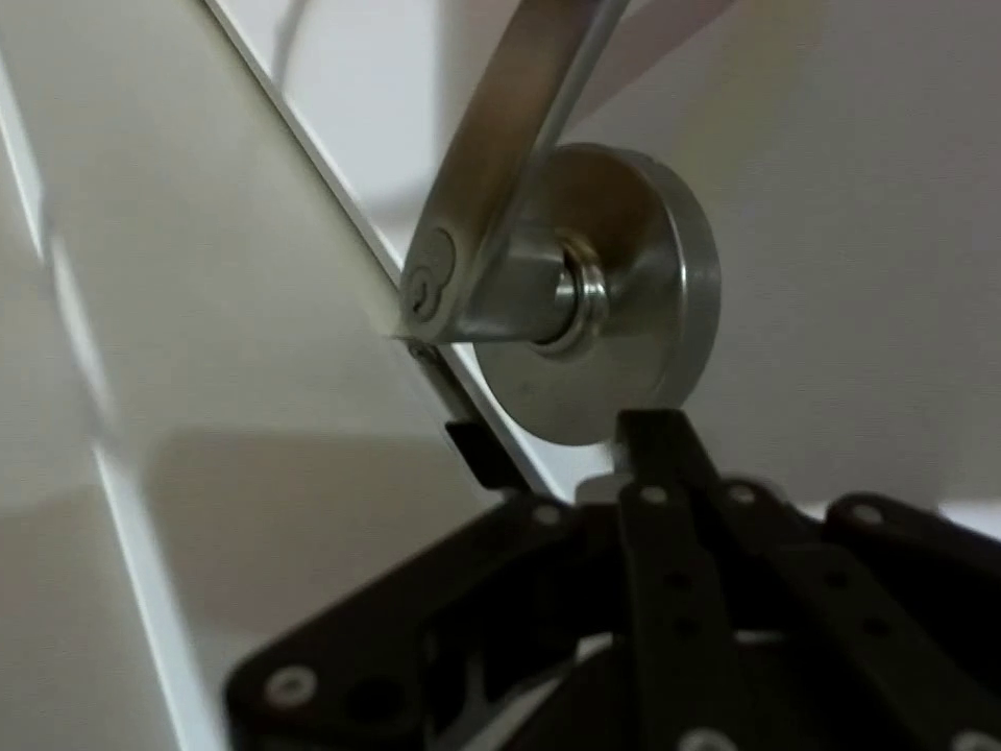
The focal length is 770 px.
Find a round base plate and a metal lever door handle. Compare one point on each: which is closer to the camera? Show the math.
Round base plate: at (617, 301), depth: about 21.1 cm
Metal lever door handle: at (506, 177), depth: about 17.2 cm
Compare the depths: 17.2 < 21.1
Answer: metal lever door handle
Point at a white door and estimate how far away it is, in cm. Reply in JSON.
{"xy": [880, 312], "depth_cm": 17.6}
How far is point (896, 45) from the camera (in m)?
0.169
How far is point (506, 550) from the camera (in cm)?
11.0
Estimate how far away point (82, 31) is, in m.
0.347
